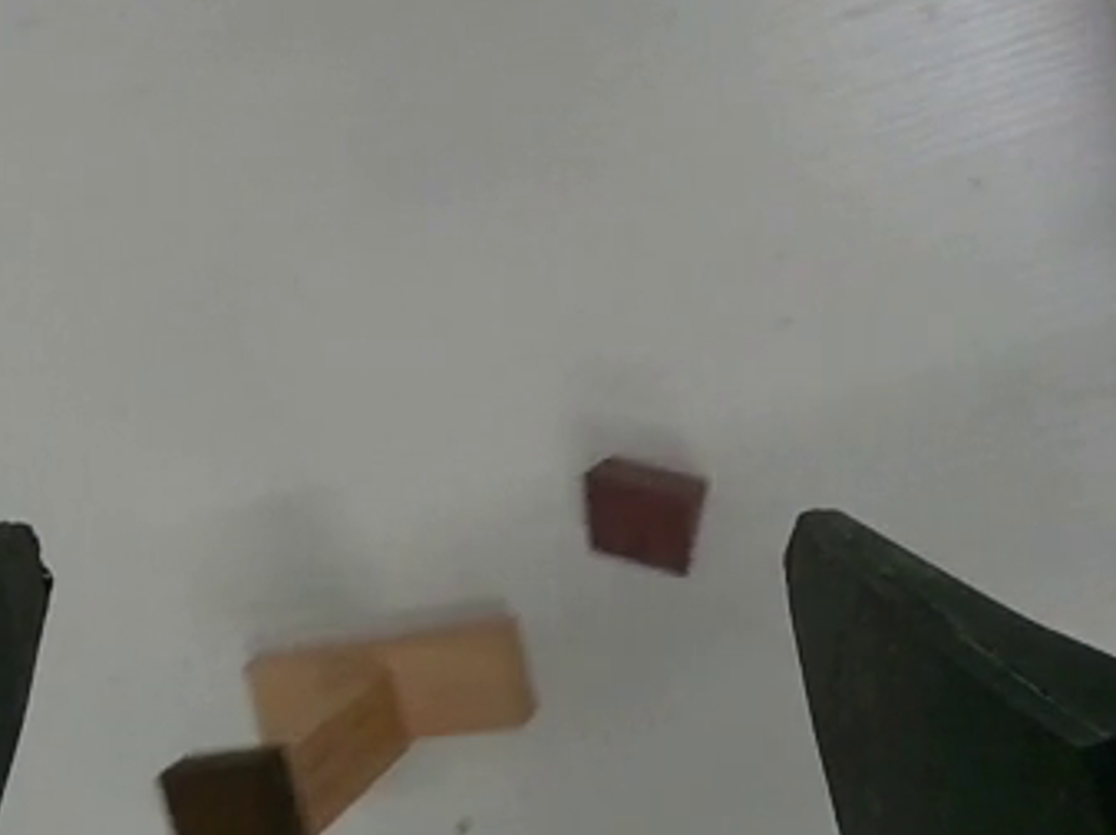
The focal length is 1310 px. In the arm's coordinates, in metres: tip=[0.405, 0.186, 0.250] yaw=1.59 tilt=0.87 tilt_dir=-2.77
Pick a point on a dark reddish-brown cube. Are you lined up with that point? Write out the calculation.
Dark reddish-brown cube: pixel (638, 506)
Spot straight below the gripper: (759, 386)
Error right in the image ~ -0.029 m
Error up in the image ~ -0.031 m
Image right, in the arm's axes = (cos(yaw), sin(yaw)) = (cos(1.59), sin(1.59)) = (-0.019, 1.000)
Image up, in the arm's axes = (-sin(yaw), cos(yaw)) = (-1.000, -0.019)
Move = error right * image right + error up * image up = -0.029 * (-0.019, 1.000) + (-0.031) * (-1.000, -0.019) = (0.032, -0.028) m
Target = tip + move = (0.405, 0.186) + (0.032, -0.028) = (0.437, 0.158) m
Distance to move = sqrt(0.032**2 + (-0.028)**2) = 0.043 m
Lined up (within 0.02 m)? 0.043 >= 0.02, so no
